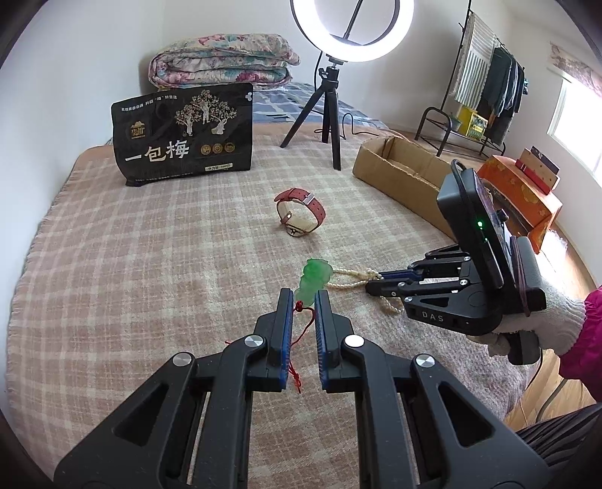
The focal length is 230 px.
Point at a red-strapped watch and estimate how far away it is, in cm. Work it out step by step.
Location: (297, 226)
Endpoints: (285, 190), (312, 231)
Apparent span = √((312 − 285)² + (231 − 190)²) = 49 px
Real span ≈ 6.1 cm
Distance = focal length × real span ÷ apparent span = 230 × 6.1 ÷ 49 = 28.6 cm
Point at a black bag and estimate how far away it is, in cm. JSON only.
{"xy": [174, 133], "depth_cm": 30.0}
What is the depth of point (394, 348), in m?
0.197
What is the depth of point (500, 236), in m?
0.111
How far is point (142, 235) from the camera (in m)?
0.248
